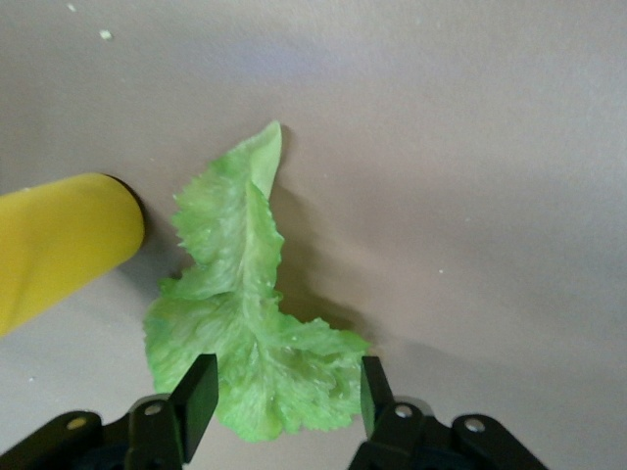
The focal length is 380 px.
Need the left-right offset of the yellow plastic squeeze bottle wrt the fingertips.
8.7cm to the left.
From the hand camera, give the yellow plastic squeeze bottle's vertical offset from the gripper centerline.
6.4cm up.
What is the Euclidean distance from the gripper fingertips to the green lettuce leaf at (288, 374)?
0.7cm.
